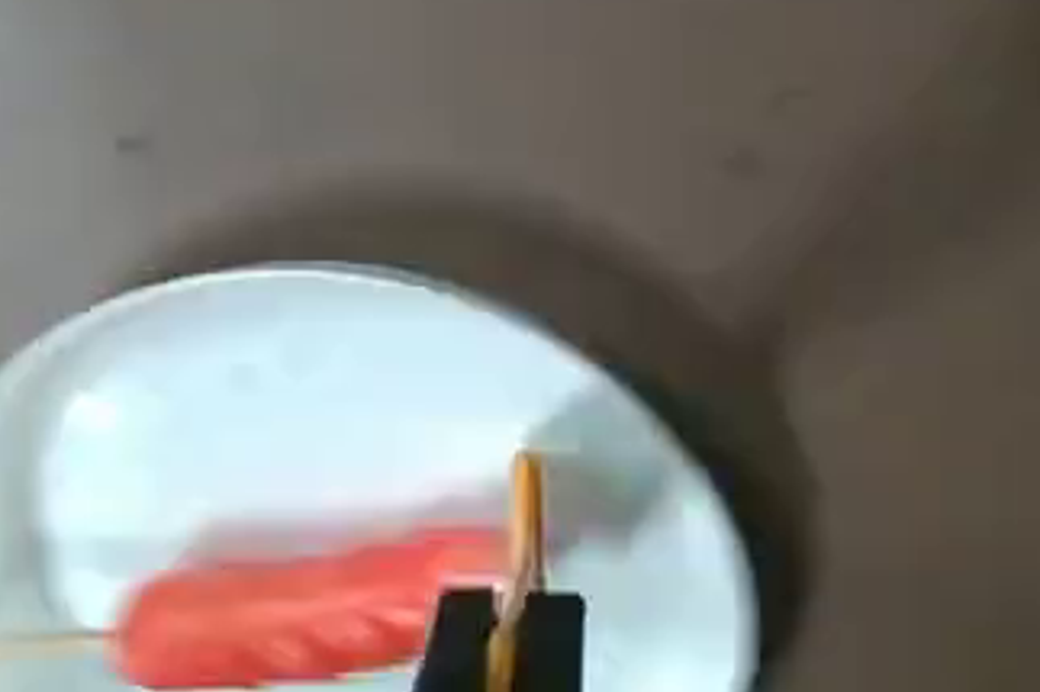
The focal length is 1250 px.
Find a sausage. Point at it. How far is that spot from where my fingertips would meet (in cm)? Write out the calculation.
Where the fingertips would meet: at (515, 651), depth ≈ 15.6 cm
Sausage: at (310, 606), depth ≈ 26.9 cm
Ahead = object depth - fingertip depth = 26.9 - 15.6 = 11.3 cm
Right of the fingertips ≈ -5.1 cm
Down from the fingertips ≈ 3.0 cm
Straight-line distance = sqrt(ahead^2 + right^2 + down^2) = sqrt(11.3^2 + (-5.1)^2 + 3.0^2) = 12.8 cm
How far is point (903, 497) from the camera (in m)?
0.279
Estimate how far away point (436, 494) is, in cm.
28.2
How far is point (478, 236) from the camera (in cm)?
25.9
